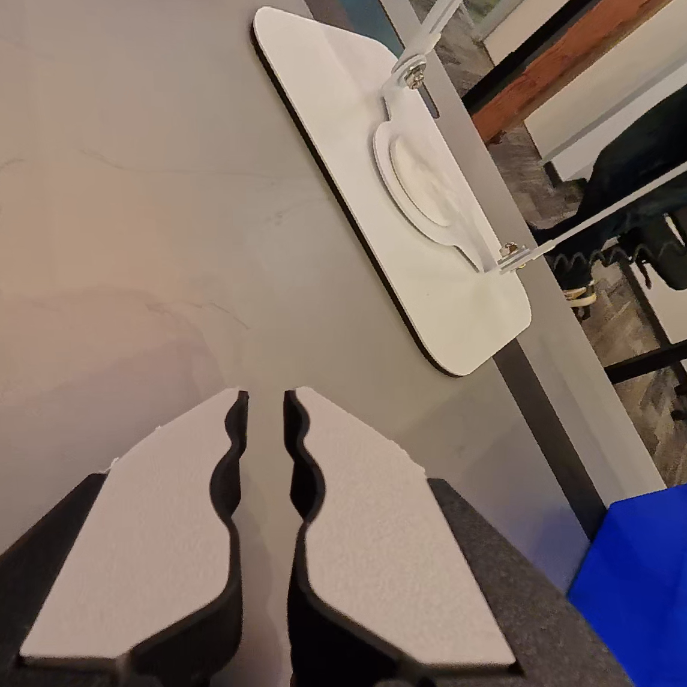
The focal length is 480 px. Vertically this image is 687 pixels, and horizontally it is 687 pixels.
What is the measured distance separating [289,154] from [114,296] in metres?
0.139

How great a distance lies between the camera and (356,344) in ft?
0.756

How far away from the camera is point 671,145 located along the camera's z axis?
1979mm

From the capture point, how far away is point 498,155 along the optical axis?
321.2 centimetres

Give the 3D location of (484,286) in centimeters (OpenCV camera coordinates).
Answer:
(8.6, -3.2, 35.0)

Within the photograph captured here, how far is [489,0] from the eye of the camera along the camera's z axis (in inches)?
180.73

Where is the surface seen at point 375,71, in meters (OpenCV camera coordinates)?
(0.013, -0.174, 0.369)

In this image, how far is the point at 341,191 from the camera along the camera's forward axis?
0.270 metres

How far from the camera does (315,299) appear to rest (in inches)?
8.84

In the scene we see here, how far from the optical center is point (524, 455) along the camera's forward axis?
30.0 centimetres

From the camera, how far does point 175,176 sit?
0.196 meters

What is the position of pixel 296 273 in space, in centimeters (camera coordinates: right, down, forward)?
(-2.4, -2.9, 22.2)

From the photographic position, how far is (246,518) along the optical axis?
14.7cm
